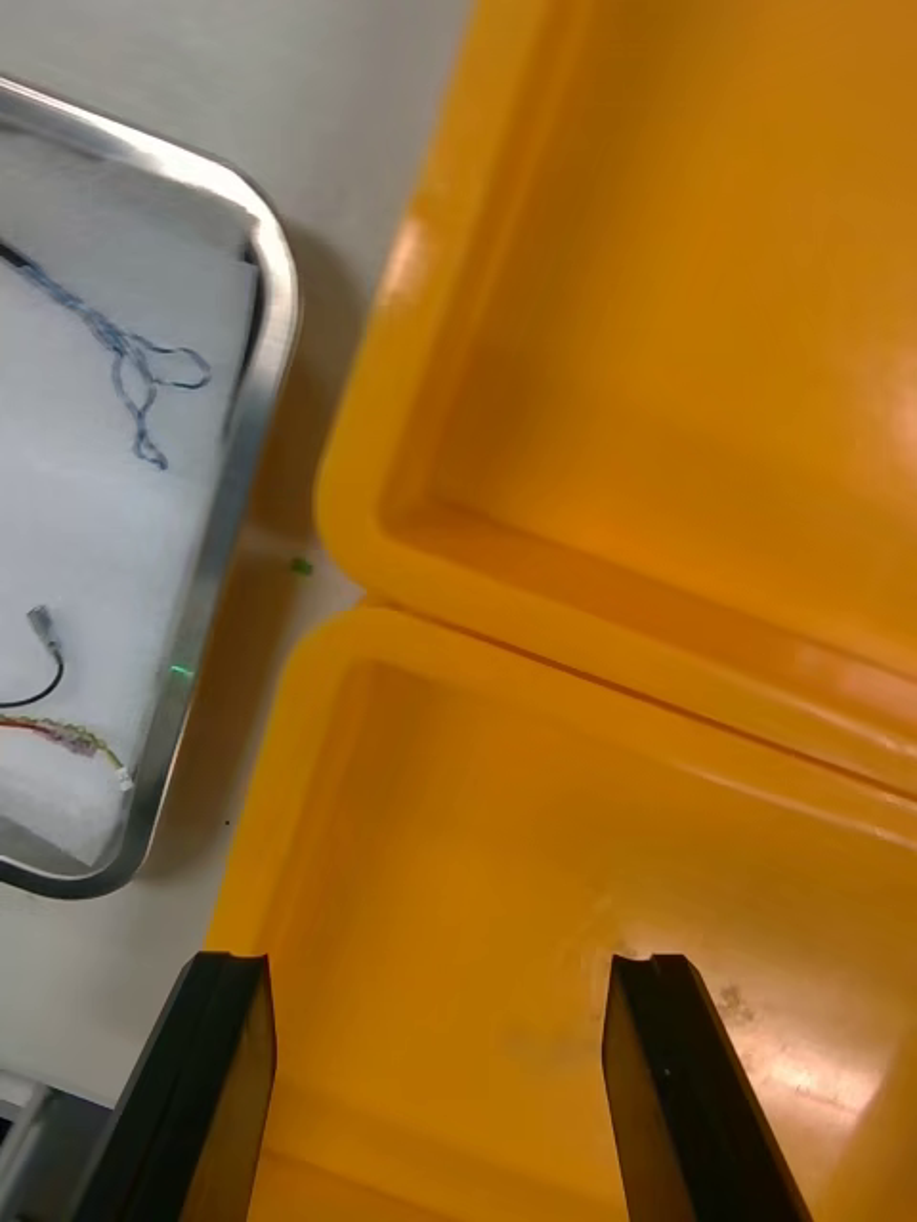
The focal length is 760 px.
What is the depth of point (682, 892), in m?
0.286
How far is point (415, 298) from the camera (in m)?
0.179
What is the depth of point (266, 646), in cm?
27.9
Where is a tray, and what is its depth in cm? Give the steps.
Location: (256, 384)
Edges: (149, 134), (149, 848)
Size in pixels = 848 - 134 = 714 px
Real size ≈ 22.9 cm
Depth = focal length × real size / size in pixels = 760 × 22.9 / 714 = 24.4 cm
